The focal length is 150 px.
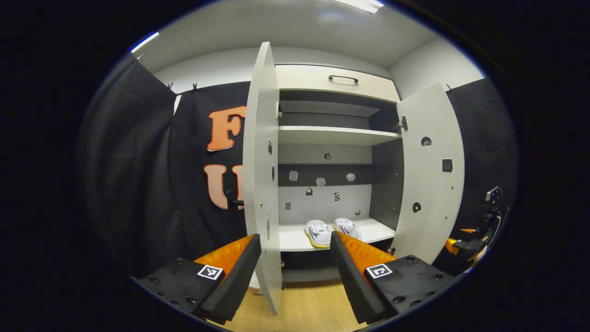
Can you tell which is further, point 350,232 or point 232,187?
point 232,187

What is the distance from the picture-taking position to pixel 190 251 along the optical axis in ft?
2.142

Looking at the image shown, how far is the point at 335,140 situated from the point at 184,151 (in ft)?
2.995

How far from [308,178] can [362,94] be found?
50.6cm

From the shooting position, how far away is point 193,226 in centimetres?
73.6

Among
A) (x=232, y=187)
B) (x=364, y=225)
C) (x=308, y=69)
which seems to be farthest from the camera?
(x=232, y=187)

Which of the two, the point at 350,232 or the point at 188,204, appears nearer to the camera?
the point at 350,232

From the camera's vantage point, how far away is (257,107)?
0.188 meters

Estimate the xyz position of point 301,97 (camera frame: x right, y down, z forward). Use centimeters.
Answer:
(2.7, -30.8, 51.9)

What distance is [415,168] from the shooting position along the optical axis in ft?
1.296

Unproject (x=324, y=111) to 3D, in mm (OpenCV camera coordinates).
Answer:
(150, -315, 680)

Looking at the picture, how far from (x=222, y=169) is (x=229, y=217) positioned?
33.6cm

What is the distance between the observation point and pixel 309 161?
2.397ft

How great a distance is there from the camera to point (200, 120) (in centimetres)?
80.0

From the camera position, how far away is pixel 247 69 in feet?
3.031

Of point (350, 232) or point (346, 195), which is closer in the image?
point (350, 232)

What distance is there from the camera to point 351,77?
44.2cm

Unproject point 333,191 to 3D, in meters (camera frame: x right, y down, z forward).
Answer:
(0.201, 0.142, 0.729)

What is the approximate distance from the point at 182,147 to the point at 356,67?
1.580m

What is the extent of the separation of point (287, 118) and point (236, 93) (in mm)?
497

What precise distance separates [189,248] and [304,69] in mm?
1313

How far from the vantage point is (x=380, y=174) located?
0.640m

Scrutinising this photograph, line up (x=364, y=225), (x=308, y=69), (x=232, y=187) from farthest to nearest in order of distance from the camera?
(x=232, y=187) → (x=364, y=225) → (x=308, y=69)
